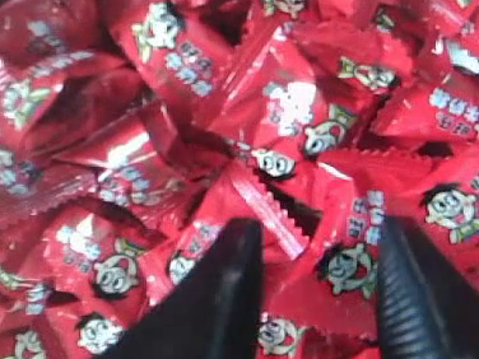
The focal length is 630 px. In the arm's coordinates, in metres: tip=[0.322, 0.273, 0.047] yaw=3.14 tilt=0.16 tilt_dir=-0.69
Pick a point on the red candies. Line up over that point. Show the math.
Red candies: at (301, 108)
Where the gripper would land: (333, 206)
Error right in the picture ≈ -0.009 m
Error up in the picture ≈ 0.022 m
Picture right, in the arm's axes = (cos(yaw), sin(yaw)) = (cos(3.14), sin(3.14)) = (-1.000, 0.002)
Picture up, in the arm's axes = (-sin(yaw), cos(yaw)) = (-0.002, -1.000)
Move = error right · picture right + error up · picture up = -0.009 · (-1.000, 0.002) + 0.022 · (-0.002, -1.000) = (0.009, -0.022) m
Goal = tip + move = (0.322, 0.273) + (0.009, -0.022) = (0.331, 0.251) m
Distance to move = √(0.009² + (-0.022)²) = 0.024 m
Lined up already (within 0.02 m)? 0.024 ≥ 0.02, so no
